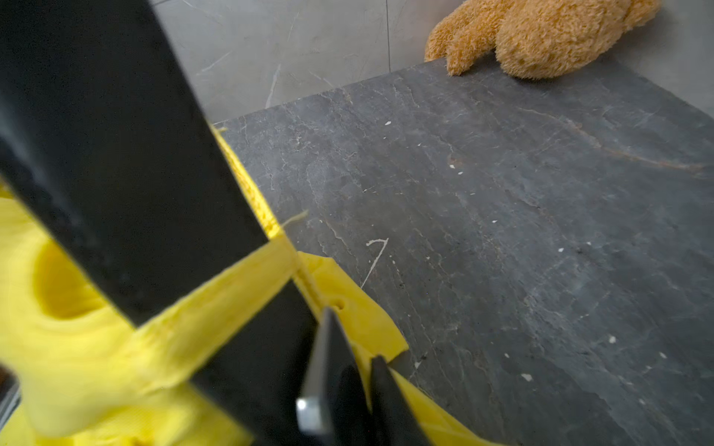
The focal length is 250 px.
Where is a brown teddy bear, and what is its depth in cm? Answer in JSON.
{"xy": [546, 36], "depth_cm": 29.0}
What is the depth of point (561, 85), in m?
0.348
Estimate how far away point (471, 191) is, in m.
0.284
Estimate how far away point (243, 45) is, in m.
0.488
